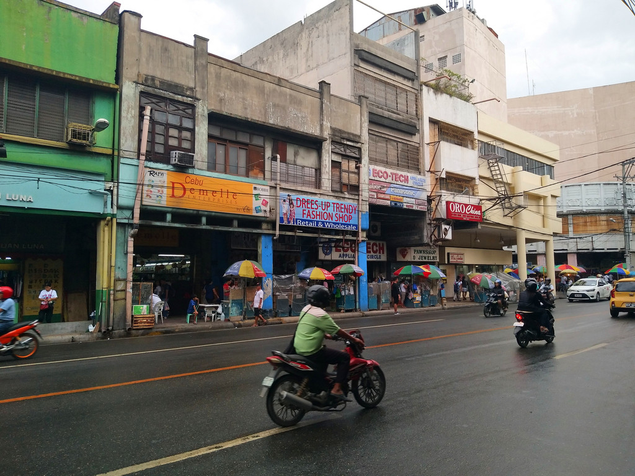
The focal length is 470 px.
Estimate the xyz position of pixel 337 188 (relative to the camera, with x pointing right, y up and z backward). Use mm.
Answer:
(1076, 2665, -25156)

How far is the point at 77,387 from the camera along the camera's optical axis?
7.32 meters

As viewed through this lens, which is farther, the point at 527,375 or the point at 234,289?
the point at 234,289

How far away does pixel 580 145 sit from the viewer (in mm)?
63000

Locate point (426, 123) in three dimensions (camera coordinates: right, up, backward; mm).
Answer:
(7149, 7515, -30953)

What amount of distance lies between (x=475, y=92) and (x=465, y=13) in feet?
24.9

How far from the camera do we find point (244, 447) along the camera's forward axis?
4.68m

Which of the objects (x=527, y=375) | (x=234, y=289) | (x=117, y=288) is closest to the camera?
(x=527, y=375)

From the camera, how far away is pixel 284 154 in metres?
23.3

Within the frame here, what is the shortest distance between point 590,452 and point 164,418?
458 centimetres

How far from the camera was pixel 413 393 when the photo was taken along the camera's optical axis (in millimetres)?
6801

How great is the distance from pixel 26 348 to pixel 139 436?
24.8ft

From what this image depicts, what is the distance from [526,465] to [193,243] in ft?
65.3

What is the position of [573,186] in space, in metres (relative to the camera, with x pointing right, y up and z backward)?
(29.64, 5.91, -54.47)

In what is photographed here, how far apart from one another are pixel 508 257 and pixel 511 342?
105ft

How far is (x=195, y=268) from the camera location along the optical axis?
22547 mm

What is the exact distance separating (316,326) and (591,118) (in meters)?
70.2

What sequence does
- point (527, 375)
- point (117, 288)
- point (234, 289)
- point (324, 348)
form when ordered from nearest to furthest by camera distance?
point (324, 348), point (527, 375), point (117, 288), point (234, 289)

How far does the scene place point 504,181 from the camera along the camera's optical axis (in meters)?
36.5

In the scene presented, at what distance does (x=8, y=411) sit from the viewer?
5.95m

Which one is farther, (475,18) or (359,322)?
(475,18)

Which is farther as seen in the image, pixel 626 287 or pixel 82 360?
pixel 626 287

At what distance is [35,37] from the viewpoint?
15.9 meters
